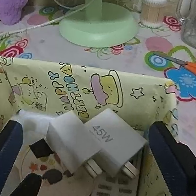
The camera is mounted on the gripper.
Operator: How much distance separates the camera from the yellow cartoon-print box @ 74,83?
[A] 5 centimeters
[B] 10 centimeters
[C] 20 centimeters
Robot: C
Operator: please estimate depth for the spot at pixel 189,162
[A] 8 centimeters
[B] 5 centimeters
Robot: A
Operator: Give me the depth of the spot at pixel 136,13.
[A] 17 centimeters
[B] 46 centimeters
[C] 11 centimeters
[D] 28 centimeters
Robot: B
